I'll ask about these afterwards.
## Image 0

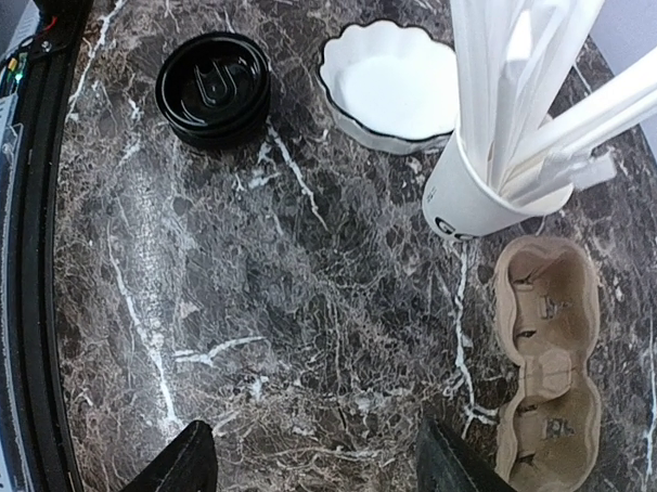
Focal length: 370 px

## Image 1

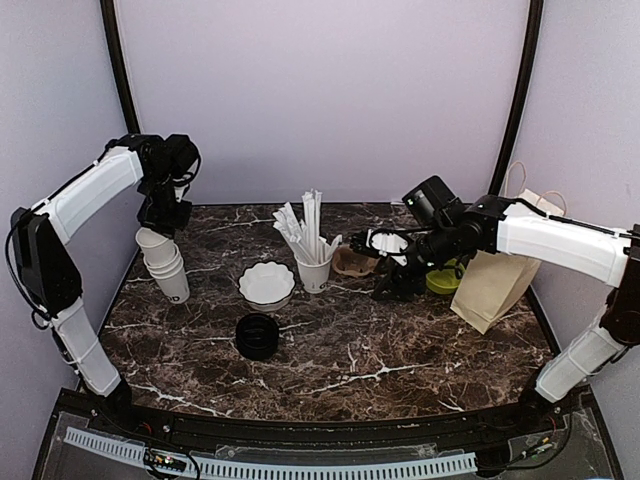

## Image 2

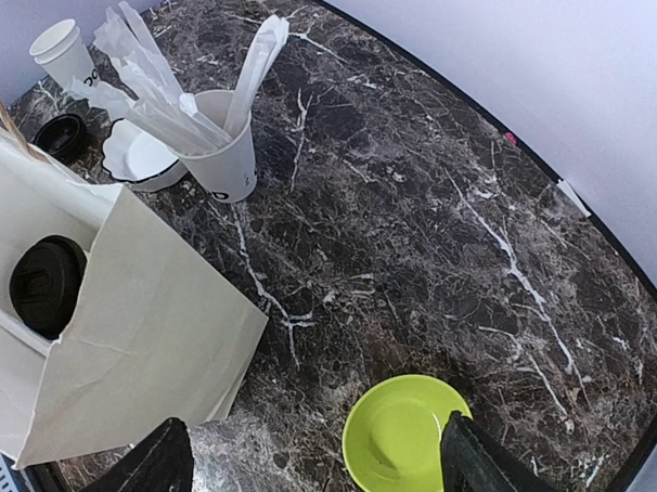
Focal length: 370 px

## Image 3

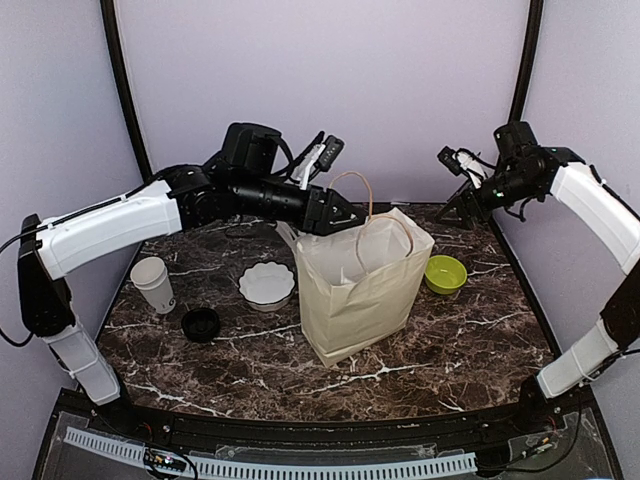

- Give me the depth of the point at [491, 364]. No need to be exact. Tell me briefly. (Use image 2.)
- The point at [491, 364] is at a depth of 343 millimetres.
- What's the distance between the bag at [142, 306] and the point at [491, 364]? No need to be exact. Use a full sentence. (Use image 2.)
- The Euclidean distance from the bag at [142, 306] to the point at [491, 364] measures 333 millimetres.
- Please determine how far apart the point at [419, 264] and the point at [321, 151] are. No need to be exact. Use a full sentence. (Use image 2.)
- As the crow flies, the point at [419, 264] to the point at [321, 151] is 181 millimetres.
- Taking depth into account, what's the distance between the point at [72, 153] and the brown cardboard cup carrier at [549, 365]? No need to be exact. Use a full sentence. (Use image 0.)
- A string stretched from the point at [72, 153] to the brown cardboard cup carrier at [549, 365] would measure 453 millimetres.
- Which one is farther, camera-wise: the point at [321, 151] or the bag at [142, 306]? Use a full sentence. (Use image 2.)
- From the camera's viewpoint, the farther of the point at [321, 151] and the bag at [142, 306] is the point at [321, 151].
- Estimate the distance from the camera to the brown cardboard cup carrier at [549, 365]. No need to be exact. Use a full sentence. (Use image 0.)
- The camera's distance to the brown cardboard cup carrier at [549, 365] comes out to 235 millimetres.
